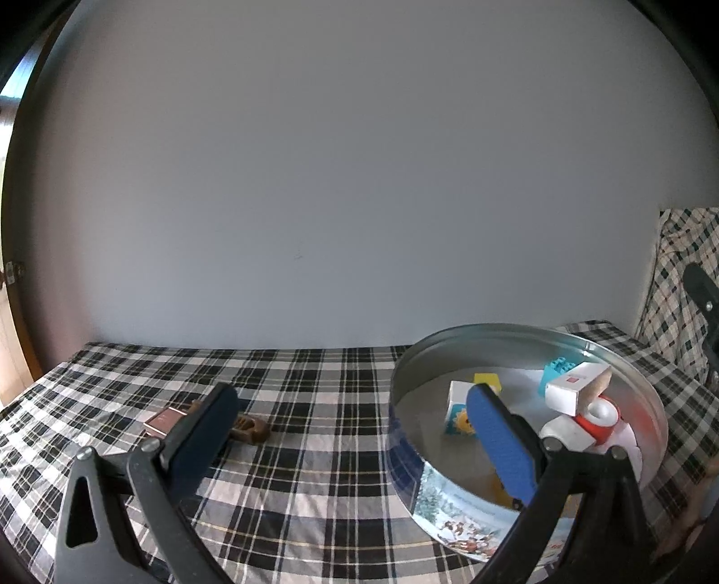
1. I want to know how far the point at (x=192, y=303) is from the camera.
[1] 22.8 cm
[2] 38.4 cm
2
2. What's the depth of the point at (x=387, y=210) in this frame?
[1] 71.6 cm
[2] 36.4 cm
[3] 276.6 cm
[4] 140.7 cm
2
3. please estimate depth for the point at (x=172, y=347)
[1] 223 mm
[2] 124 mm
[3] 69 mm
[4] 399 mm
4
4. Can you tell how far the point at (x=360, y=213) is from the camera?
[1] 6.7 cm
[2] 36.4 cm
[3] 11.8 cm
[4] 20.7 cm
2
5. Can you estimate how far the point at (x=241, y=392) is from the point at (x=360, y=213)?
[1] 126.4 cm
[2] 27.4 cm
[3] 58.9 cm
2
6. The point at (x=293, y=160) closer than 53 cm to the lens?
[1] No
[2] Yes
2
